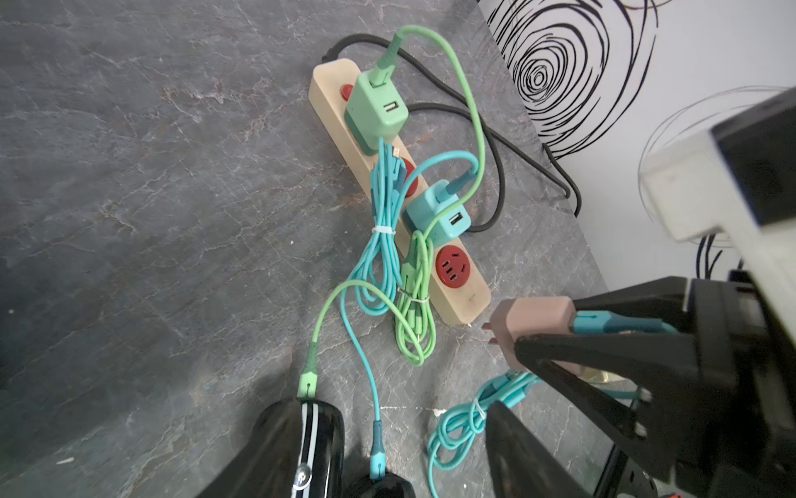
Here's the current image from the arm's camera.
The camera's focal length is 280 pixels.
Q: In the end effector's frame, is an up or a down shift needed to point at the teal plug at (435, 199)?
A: Up
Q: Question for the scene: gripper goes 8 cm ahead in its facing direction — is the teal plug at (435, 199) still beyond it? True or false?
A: True
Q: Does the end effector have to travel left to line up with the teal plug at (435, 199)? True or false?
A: False
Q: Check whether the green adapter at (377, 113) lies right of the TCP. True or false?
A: False
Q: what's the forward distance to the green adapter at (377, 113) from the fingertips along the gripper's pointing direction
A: 6.0 in
